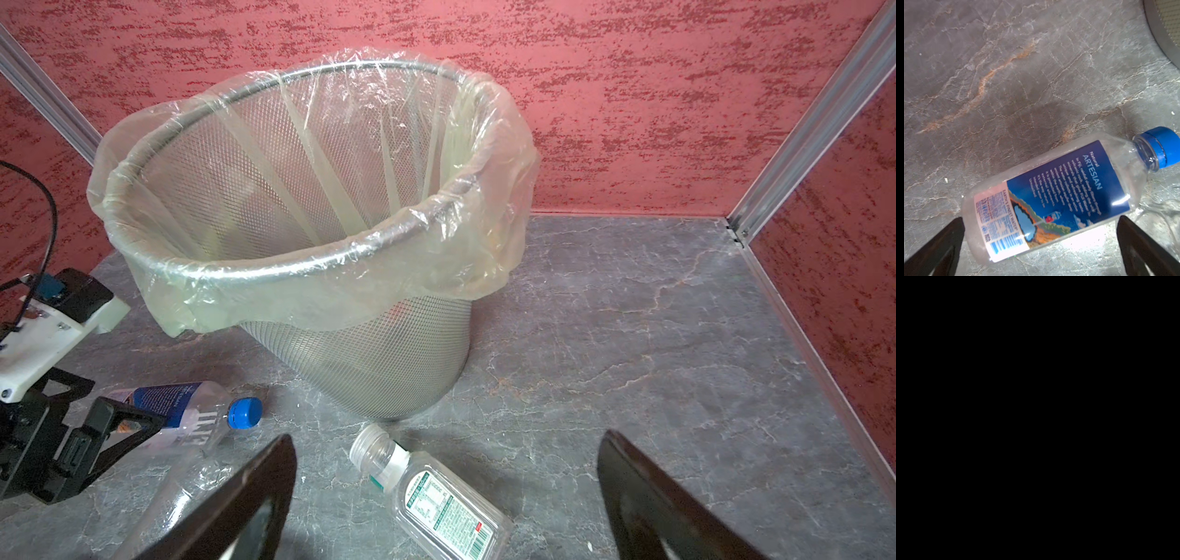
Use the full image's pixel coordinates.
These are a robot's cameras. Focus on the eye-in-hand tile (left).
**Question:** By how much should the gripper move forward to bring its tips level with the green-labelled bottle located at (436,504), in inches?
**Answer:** 3.7 inches

